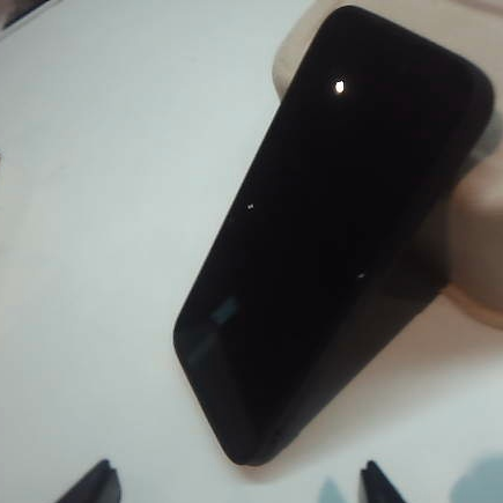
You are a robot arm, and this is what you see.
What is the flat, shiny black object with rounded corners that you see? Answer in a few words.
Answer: A phone
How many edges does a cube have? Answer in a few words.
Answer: Twelve edges
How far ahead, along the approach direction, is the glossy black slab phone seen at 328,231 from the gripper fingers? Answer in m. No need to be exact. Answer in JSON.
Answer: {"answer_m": 0.10}
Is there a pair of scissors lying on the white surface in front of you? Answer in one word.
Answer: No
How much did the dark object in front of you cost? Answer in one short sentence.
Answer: I can't tell its price from a photo.
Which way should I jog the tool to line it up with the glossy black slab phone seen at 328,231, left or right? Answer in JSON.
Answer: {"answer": "right"}
